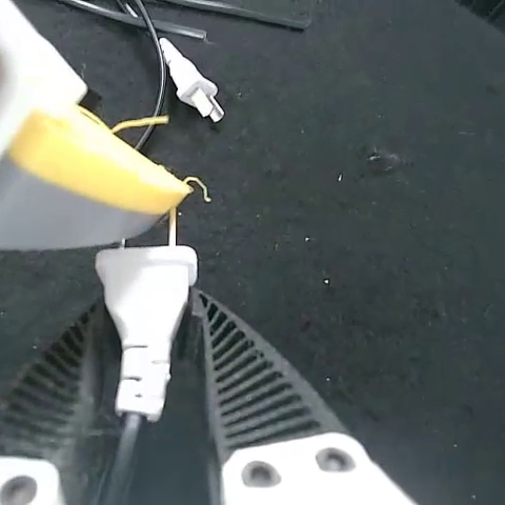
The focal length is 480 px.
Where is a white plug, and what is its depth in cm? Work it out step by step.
Position in the image: (197, 92)
Opposite edges: (164, 59), (223, 116)
Size in pixels = √((223 - 164)² + (116 - 59)²) = 82 px
Physical size ≈ 4.3 cm
Depth = focal length × physical size / size in pixels = 480 × 4.3 / 82 = 25.2 cm
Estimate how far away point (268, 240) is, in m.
0.225
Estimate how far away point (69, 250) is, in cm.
20.4
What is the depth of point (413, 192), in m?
0.255
